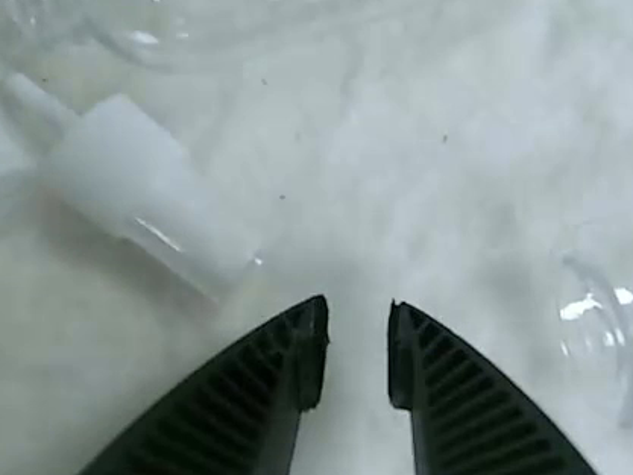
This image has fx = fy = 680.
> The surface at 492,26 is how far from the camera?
17.0 cm.
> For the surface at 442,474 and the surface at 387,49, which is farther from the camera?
The surface at 387,49.
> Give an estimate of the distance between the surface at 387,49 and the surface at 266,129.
3.6 cm.
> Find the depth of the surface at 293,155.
16.5 cm.
